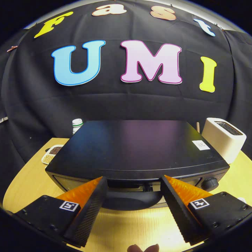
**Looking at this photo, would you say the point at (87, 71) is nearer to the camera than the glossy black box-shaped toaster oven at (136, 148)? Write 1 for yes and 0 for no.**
0

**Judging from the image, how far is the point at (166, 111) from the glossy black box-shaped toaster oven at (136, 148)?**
Roughly 552 mm.

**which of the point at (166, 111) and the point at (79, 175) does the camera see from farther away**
The point at (166, 111).

